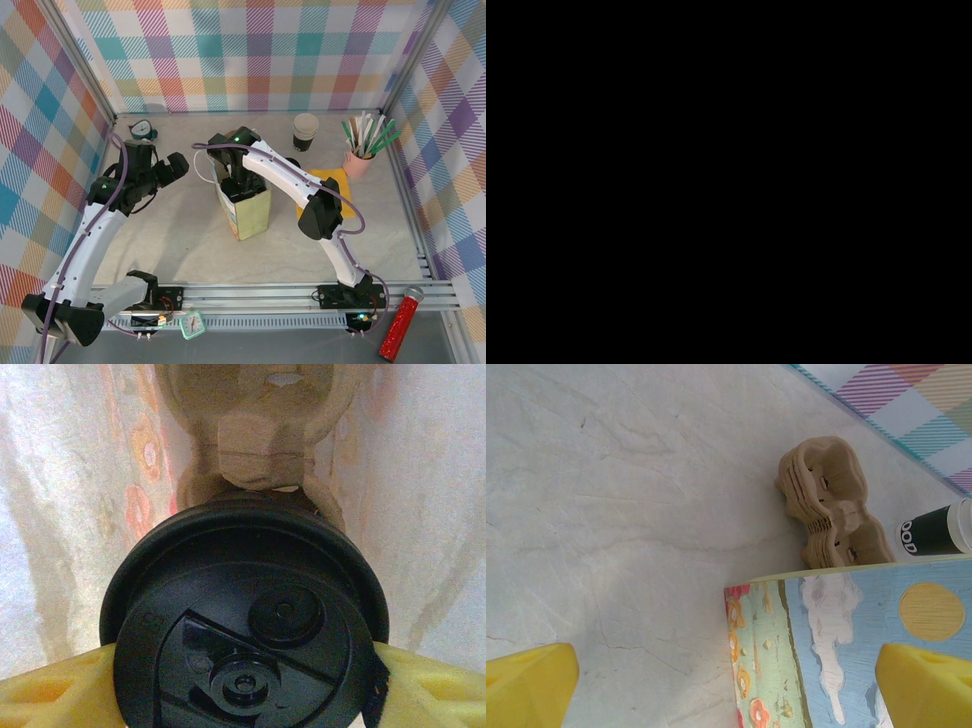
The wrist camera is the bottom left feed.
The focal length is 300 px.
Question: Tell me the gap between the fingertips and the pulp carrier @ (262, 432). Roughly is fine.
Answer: Approx. 0.08 m.

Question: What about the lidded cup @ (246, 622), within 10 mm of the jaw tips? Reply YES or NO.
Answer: NO.

